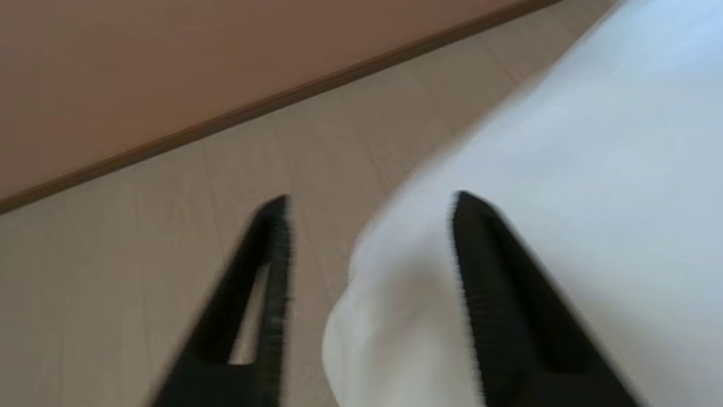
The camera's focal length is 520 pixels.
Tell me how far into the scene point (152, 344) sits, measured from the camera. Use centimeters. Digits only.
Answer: 105.3
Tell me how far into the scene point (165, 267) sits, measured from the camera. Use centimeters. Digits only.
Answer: 116.1
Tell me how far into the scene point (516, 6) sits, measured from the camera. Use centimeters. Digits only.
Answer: 137.3
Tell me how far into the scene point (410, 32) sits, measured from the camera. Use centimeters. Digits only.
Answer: 132.9
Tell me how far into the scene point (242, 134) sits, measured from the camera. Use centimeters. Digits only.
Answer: 137.0
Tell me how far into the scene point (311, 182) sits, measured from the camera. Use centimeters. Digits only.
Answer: 123.2
